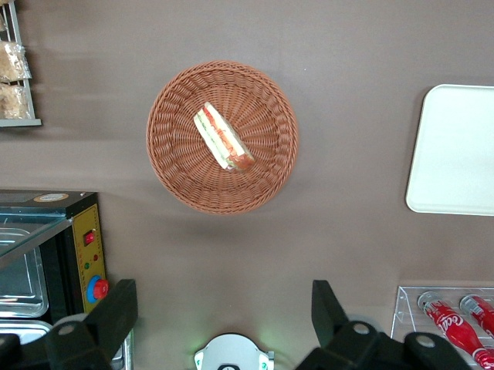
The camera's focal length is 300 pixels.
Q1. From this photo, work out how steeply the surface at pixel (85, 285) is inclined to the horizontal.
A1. Approximately 90 degrees.

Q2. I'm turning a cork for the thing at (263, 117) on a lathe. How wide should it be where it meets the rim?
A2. Approximately 27.3cm.

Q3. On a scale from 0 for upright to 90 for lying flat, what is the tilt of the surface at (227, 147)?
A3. Approximately 50 degrees.

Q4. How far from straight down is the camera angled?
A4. Approximately 14 degrees.

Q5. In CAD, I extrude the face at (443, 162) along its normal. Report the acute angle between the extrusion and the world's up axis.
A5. Approximately 1 degree.

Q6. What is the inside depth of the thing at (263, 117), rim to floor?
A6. Approximately 4.3cm.

